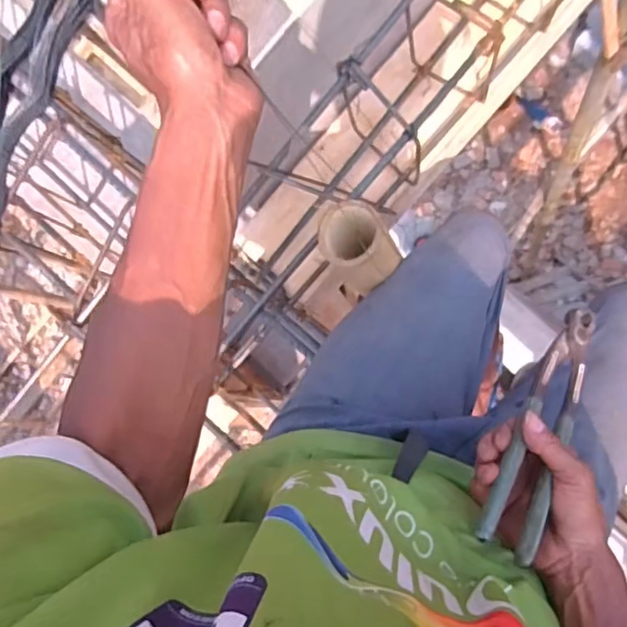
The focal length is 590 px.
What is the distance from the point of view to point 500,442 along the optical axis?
16.50 inches

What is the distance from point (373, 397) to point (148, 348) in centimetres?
23.2

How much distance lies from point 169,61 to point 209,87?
0.91 inches

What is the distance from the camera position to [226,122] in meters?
0.38

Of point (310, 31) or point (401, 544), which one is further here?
point (310, 31)

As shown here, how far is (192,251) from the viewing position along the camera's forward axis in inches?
14.97

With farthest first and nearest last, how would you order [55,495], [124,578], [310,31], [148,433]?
[310,31]
[148,433]
[55,495]
[124,578]

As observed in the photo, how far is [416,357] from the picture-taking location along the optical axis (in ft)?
1.81

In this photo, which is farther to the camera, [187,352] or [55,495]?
[187,352]

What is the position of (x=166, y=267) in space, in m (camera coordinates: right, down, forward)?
(-0.083, -0.024, 0.379)

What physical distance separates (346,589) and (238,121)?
10.92 inches

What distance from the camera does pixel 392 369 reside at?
0.54m

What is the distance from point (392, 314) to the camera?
1.850ft

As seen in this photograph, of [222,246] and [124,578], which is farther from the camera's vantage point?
[222,246]

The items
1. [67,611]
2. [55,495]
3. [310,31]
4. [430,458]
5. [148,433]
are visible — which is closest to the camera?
[67,611]

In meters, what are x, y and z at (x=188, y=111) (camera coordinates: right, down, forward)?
(-0.066, -0.110, 0.374)

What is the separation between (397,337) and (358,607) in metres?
0.31

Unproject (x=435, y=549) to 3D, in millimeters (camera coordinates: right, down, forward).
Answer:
(85, 167, 389)

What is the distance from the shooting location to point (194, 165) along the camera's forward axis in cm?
37.9

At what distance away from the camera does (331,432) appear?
51.2cm

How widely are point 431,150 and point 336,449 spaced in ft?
1.68

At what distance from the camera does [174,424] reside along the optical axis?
37.4 cm

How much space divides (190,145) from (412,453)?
261mm
